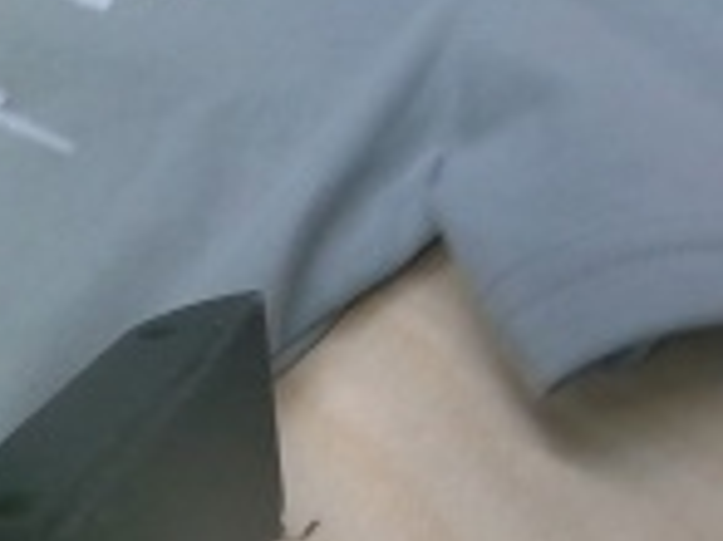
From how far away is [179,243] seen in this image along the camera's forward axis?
0.178 meters

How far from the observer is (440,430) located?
0.157 meters

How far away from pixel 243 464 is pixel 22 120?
120 millimetres

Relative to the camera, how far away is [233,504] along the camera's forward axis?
0.095 m

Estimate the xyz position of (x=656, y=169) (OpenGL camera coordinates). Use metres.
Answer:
(0.050, 0.017, -0.174)

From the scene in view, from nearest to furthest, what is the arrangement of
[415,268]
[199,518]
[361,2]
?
[199,518] < [415,268] < [361,2]

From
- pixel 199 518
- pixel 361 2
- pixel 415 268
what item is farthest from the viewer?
pixel 361 2

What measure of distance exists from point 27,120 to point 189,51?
30 mm

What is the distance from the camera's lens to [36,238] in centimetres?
18.5

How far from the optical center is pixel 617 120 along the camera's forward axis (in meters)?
0.182

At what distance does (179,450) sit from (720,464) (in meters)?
0.089

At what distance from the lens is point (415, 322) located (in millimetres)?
168

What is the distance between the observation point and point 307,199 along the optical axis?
0.177m

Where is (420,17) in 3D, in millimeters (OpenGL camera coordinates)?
(12, 48, -204)

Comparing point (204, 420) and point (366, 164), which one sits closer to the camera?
point (204, 420)

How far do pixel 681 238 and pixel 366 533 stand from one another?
0.218 feet

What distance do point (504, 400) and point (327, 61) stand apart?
0.253 ft

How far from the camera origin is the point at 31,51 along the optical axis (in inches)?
8.16

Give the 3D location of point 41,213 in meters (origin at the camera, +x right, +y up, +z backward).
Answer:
(-0.050, 0.009, -0.187)

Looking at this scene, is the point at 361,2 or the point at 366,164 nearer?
the point at 366,164

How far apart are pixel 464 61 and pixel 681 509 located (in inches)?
3.63

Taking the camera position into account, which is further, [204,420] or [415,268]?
[415,268]

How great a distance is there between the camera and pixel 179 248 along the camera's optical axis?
17.8 centimetres
